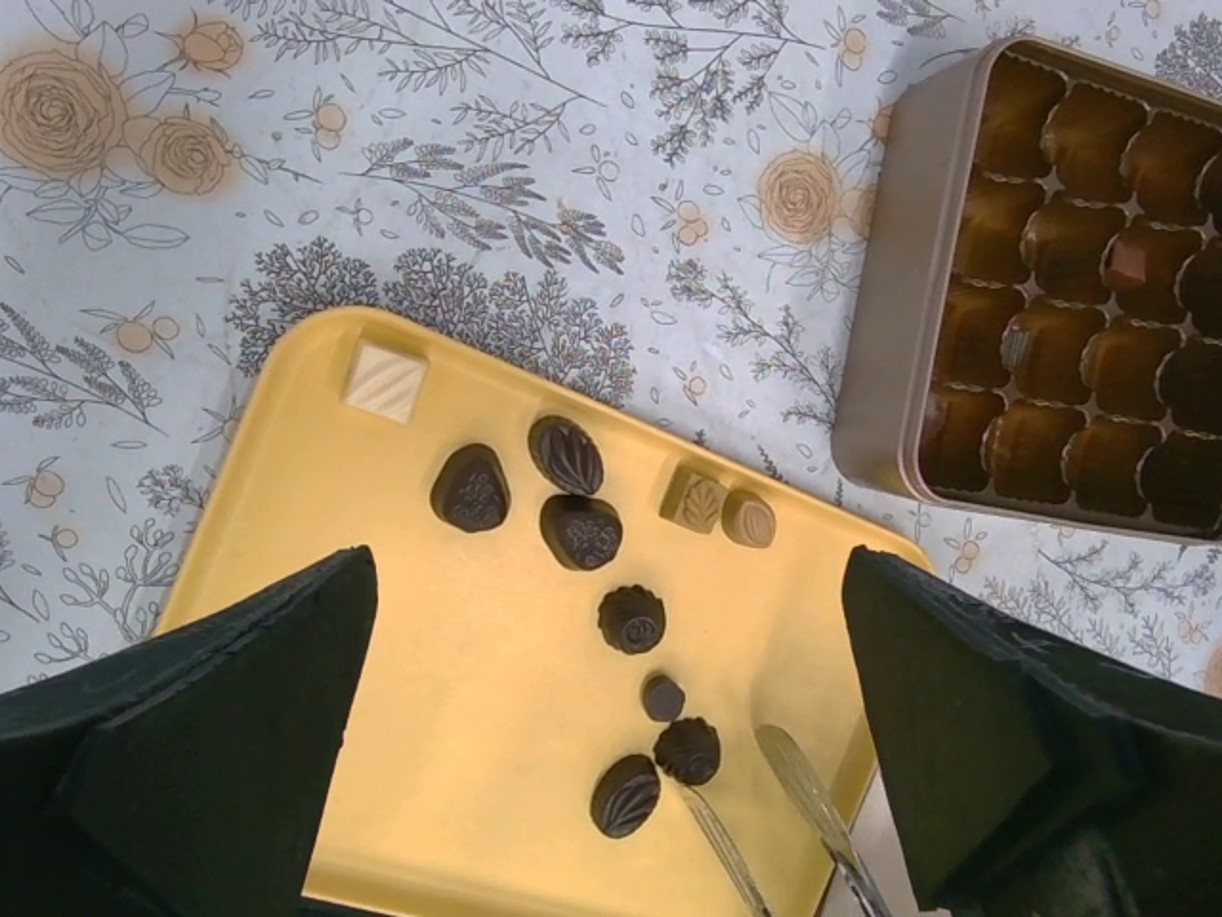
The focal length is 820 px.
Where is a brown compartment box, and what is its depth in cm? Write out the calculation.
Position in the image: (1131, 218)
Opposite edges: (1037, 517), (1122, 69)
Apparent size = √((1122 - 1037)² + (517 - 69)²) = 456 px
Physical size ≈ 18.4 cm
Distance = focal length × physical size / apparent size = 820 × 18.4 / 456 = 33.1 cm
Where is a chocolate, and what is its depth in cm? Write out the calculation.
Position in the image: (631, 784)
Opposite edges: (596, 826), (654, 768)
Apparent size = √((654 - 596)² + (826 - 768)²) = 82 px
Physical size ≈ 3.4 cm
Distance = focal length × physical size / apparent size = 820 × 3.4 / 82 = 34.0 cm
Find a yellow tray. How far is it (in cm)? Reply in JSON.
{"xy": [495, 707], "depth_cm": 34.0}
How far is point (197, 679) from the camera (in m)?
0.09
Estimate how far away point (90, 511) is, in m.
0.29
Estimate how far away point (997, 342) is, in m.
0.34
